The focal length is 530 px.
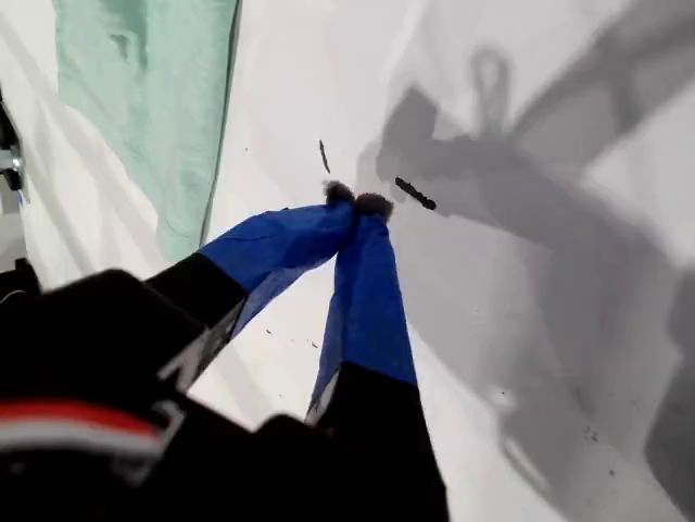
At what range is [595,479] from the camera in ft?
0.468

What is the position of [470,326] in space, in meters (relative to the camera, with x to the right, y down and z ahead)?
(0.038, 0.020, 0.158)

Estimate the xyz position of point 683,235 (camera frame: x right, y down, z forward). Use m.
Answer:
(0.069, -0.005, 0.109)

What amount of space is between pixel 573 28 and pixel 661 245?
0.161 ft

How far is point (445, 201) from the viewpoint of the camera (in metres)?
0.151

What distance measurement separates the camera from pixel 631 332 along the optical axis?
4.85 inches

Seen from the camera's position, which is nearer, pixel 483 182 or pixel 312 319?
pixel 483 182

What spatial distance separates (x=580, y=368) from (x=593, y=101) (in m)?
0.065

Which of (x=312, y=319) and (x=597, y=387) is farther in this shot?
(x=312, y=319)

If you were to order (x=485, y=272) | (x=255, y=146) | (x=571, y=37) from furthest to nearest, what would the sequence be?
(x=255, y=146) → (x=485, y=272) → (x=571, y=37)

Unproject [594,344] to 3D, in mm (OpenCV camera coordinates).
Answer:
(61, 20, 131)

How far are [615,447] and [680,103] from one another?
84 mm

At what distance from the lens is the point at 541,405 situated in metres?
0.148

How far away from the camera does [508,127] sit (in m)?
0.130

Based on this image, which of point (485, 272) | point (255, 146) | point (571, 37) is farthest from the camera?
point (255, 146)

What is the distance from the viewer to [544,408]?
14.8 centimetres

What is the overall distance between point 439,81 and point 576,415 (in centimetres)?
9.5

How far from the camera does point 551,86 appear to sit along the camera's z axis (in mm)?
120

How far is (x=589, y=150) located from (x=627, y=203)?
0.014 metres

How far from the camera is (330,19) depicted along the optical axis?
0.537 feet

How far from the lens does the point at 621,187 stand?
11.5 centimetres

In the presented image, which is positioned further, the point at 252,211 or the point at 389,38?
the point at 252,211
